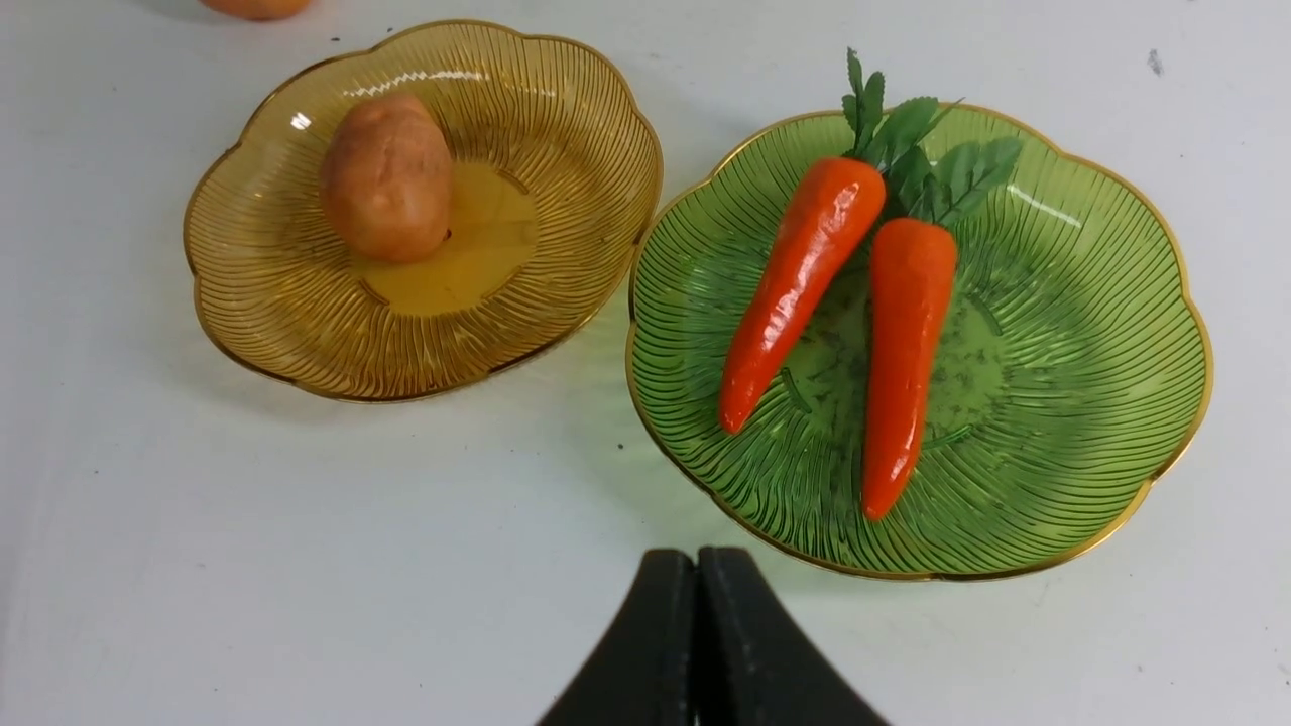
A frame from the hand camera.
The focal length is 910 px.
Query: Pretend the robot grabs the amber plate at (365, 331) and brings it to the green plate at (1073, 376). Does the gripper carry it left or right in the frame?
(A) left
(B) right
Result: B
Query: Image-space vertical direction needed to move the amber plate at (365, 331) onto the potato at (387, 162): up or down?
(A) up
(B) down
Result: A
Query: The spot occupied by the potato at (387, 162) is where the green plate at (1073, 376) needs to end up; what move in the camera's left/right, up/down and forward/back directions gets it there?
(A) right by 33.4 centimeters, up by 10.9 centimeters, forward by 3.5 centimeters
(B) left by 33.4 centimeters, down by 10.9 centimeters, forward by 3.5 centimeters
(C) right by 33.4 centimeters, down by 10.9 centimeters, forward by 3.5 centimeters
(D) left by 33.4 centimeters, up by 10.9 centimeters, forward by 3.5 centimeters
Result: D
Query: width of the potato at (387, 162) more than 3 centimeters?
(A) No
(B) Yes
Result: B
